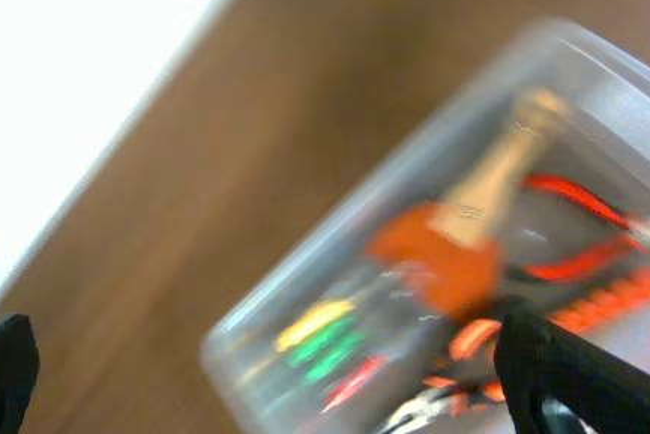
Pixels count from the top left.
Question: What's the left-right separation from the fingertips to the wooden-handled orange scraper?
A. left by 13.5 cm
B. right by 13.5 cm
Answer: B.

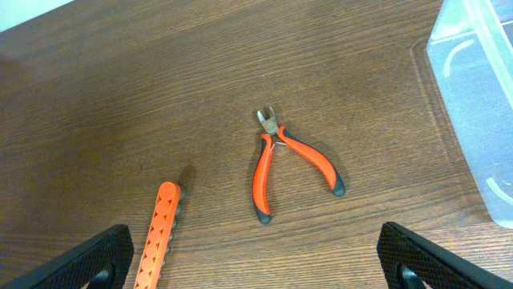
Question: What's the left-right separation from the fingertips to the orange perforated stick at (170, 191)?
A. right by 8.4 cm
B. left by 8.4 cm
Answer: B.

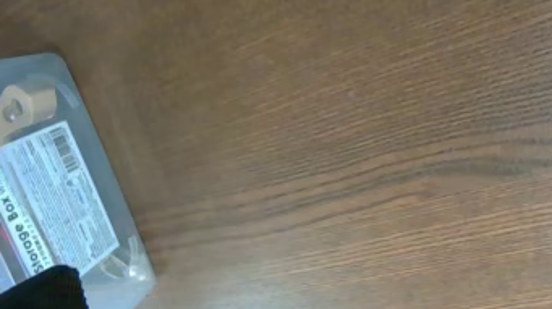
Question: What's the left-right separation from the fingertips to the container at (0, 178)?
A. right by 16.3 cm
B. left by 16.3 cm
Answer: B.

